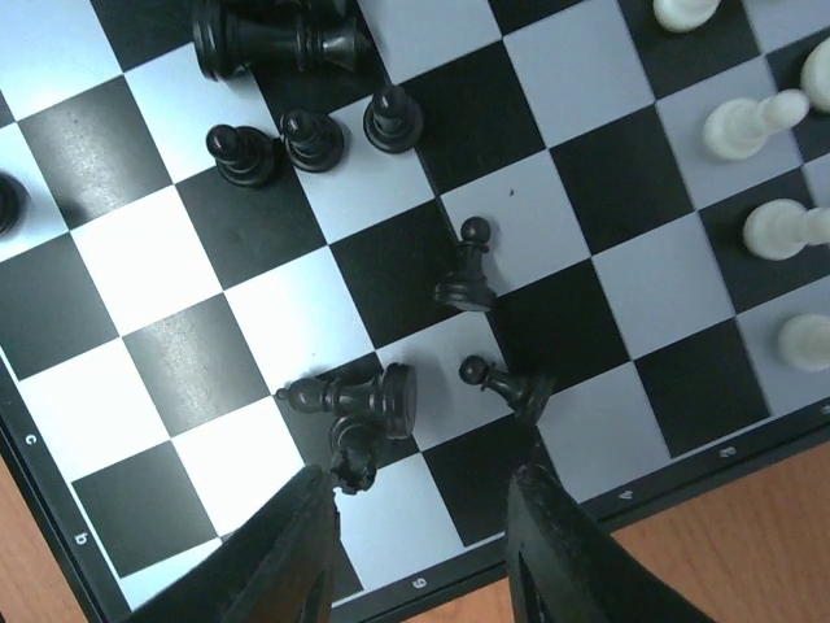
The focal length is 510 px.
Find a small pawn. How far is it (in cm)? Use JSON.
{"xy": [739, 129], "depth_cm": 12.8}
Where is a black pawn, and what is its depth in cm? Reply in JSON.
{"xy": [393, 120], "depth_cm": 11.7}
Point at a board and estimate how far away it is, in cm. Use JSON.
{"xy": [171, 292], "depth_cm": 13.8}
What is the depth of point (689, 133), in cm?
13.6
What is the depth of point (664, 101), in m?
0.135
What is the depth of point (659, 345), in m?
0.141
